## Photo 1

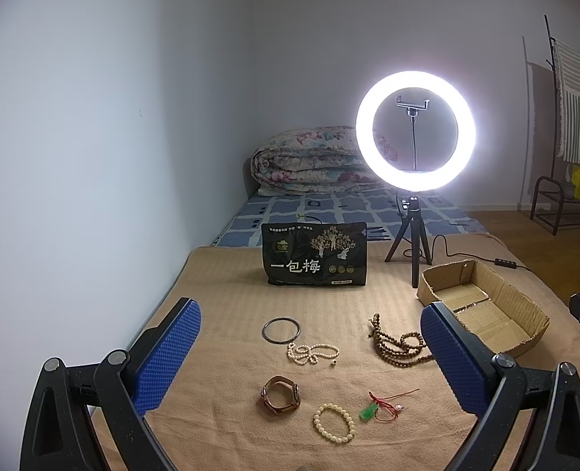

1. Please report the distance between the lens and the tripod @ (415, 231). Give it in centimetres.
~56.5 centimetres
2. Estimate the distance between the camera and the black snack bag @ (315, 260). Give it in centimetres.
~59.6 centimetres
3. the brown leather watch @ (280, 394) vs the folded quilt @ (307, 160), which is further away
The folded quilt
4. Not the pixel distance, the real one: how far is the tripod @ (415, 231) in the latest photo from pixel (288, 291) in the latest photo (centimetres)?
~32.1 centimetres
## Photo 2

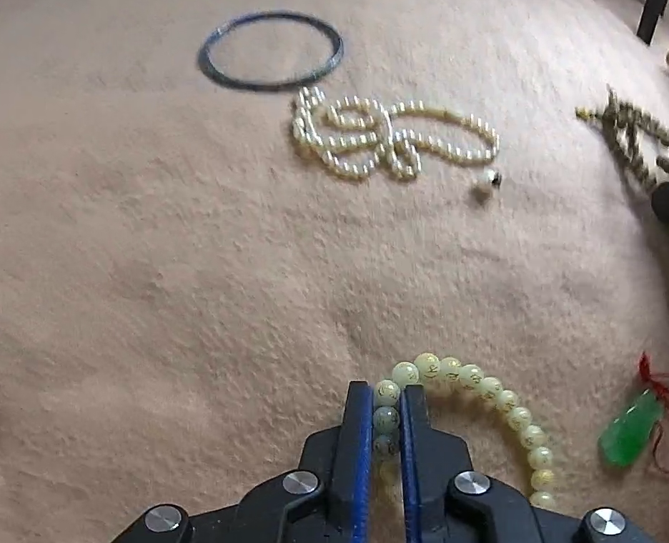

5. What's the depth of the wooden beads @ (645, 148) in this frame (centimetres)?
~19.0 centimetres
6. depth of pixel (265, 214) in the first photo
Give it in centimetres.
~113.9 centimetres
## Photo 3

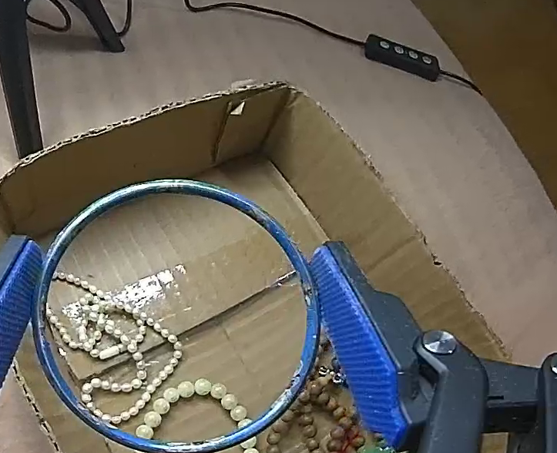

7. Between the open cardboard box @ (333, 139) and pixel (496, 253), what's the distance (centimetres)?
~16.4 centimetres
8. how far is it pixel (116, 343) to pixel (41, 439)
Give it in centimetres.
~6.2 centimetres
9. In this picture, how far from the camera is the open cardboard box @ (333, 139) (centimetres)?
~24.1 centimetres
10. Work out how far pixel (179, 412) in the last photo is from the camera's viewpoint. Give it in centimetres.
~21.2 centimetres
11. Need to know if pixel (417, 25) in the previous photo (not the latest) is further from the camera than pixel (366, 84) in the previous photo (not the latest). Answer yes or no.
Yes
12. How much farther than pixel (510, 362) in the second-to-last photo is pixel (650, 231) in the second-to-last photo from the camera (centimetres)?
~2.9 centimetres
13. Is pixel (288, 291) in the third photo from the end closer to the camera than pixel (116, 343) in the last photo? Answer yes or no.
No
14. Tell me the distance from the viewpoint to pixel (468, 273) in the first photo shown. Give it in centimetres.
~51.6 centimetres
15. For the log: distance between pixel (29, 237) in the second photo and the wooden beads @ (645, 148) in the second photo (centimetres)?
~29.8 centimetres
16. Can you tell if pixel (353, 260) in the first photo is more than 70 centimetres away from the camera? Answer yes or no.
No
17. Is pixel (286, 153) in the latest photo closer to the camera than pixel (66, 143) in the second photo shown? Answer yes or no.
No
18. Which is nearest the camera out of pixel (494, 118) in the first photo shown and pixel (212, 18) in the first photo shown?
Pixel (212, 18) in the first photo shown
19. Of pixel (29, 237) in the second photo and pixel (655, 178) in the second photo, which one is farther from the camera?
Pixel (655, 178) in the second photo
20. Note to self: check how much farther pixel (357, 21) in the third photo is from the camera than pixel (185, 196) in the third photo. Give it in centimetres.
~13.3 centimetres
